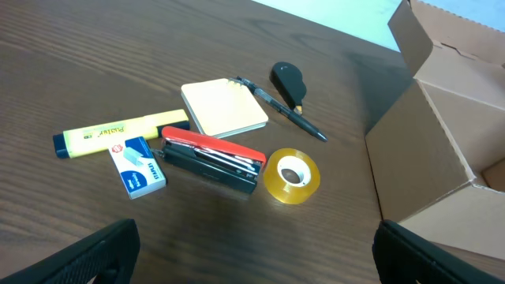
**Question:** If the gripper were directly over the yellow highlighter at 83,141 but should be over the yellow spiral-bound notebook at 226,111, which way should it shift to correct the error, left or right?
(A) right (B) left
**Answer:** A

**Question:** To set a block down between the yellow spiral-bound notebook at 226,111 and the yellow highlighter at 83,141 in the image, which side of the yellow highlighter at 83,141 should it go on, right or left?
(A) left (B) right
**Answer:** B

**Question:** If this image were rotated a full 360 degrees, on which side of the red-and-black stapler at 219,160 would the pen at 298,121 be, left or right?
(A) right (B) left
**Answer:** A

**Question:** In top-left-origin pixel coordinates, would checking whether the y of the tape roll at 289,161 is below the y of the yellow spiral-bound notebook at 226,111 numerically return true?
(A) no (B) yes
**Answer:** A

